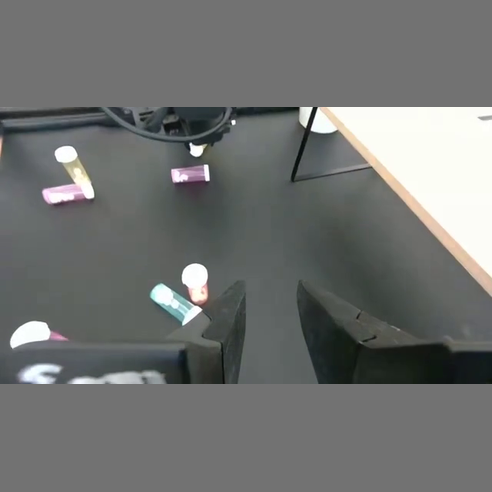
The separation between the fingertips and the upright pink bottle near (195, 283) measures 17.4 cm.
